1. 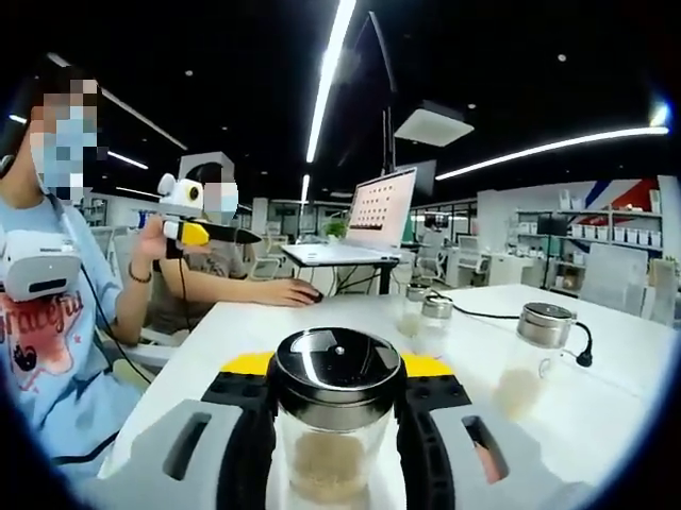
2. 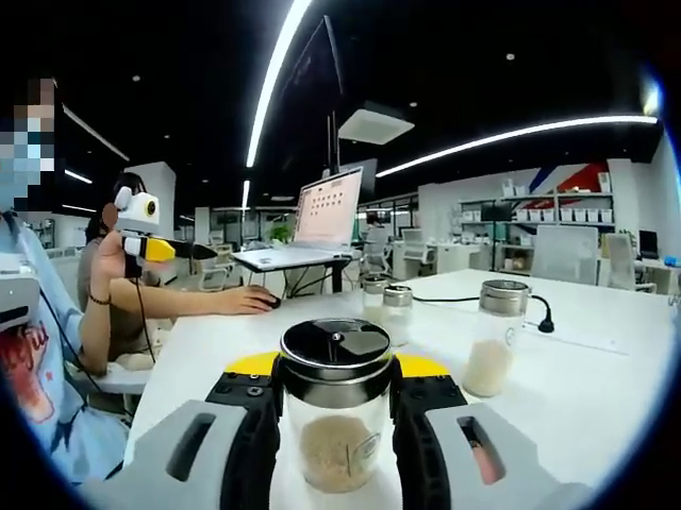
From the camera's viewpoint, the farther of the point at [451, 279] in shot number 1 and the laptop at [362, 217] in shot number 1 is the point at [451, 279] in shot number 1.
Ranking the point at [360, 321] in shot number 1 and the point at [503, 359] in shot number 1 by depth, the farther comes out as the point at [360, 321] in shot number 1.
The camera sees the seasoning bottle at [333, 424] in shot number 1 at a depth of 69 mm.
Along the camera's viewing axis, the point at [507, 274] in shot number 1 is 2580 mm out.
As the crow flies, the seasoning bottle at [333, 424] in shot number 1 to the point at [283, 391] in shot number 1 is 24 mm.
